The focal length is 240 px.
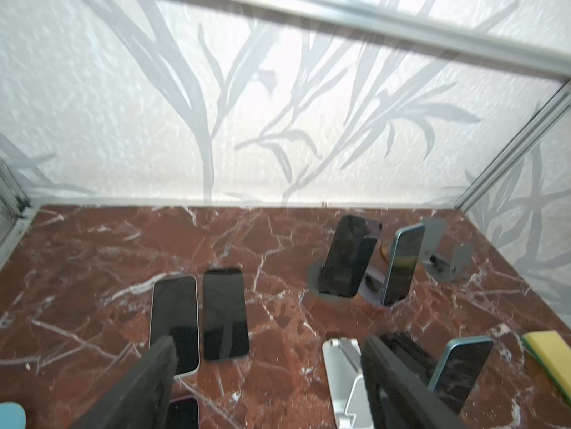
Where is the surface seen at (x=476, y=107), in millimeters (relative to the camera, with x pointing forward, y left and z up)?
(603, -450, 239)

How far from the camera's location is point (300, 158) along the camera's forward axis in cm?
58.7

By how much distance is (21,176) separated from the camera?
449mm

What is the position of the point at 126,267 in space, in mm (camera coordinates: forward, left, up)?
(419, 290, -91)

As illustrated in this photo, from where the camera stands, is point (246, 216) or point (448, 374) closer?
point (448, 374)

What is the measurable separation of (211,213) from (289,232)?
0.619 feet

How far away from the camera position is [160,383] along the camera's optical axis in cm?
7.9

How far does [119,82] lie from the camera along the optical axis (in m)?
0.391

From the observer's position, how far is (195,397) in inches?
12.82

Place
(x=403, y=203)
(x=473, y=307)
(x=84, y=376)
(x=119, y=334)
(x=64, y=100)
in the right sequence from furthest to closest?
(x=403, y=203) → (x=473, y=307) → (x=64, y=100) → (x=119, y=334) → (x=84, y=376)

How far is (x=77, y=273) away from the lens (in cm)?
39.1

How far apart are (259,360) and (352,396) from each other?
0.141 m

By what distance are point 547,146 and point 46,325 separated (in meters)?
1.112

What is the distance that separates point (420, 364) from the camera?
37.8 centimetres

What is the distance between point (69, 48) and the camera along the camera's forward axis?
1.132 ft

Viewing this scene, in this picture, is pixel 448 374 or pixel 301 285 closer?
pixel 448 374

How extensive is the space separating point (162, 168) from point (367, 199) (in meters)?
0.568

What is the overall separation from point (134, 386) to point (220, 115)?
0.474 meters

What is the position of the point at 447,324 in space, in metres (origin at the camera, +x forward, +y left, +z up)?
(0.506, -0.323, -0.205)

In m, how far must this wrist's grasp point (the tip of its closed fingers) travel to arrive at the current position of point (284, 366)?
0.334

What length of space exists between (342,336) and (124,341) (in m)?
0.355

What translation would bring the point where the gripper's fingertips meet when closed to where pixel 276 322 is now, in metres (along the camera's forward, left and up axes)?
(0.328, 0.010, -0.125)

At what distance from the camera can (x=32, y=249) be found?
1.307 ft

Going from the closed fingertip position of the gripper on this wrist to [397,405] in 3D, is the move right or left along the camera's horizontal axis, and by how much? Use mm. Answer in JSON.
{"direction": "right", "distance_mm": 40}

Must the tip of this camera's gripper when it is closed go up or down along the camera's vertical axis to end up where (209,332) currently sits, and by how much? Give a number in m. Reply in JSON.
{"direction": "down", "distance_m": 0.125}

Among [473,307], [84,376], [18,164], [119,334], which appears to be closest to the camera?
[84,376]
